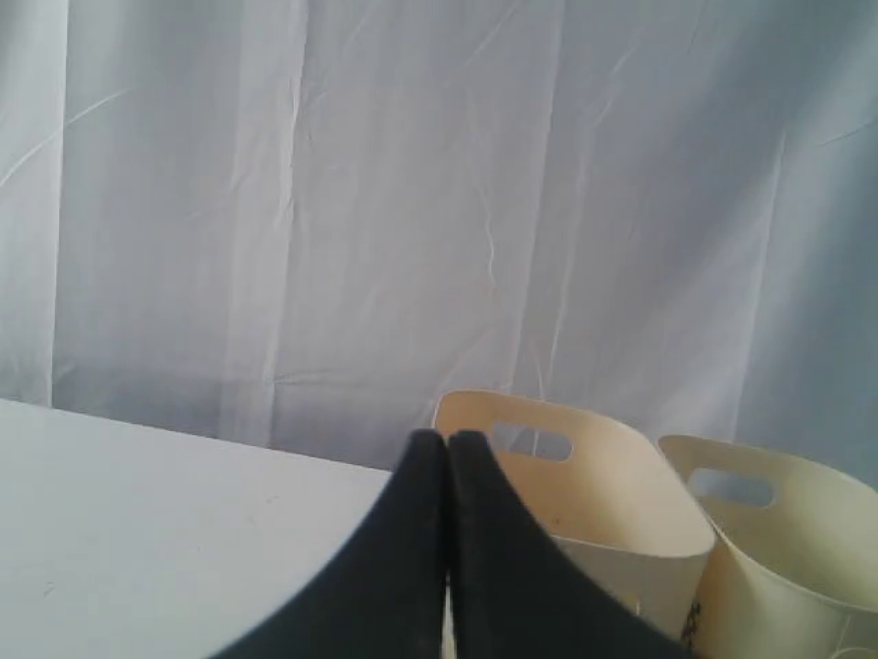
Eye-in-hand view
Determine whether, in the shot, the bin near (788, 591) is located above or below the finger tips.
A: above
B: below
B: below
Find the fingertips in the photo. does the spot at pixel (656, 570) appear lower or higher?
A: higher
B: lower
B: lower
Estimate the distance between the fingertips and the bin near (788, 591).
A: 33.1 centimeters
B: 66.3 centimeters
A: 33.1 centimeters
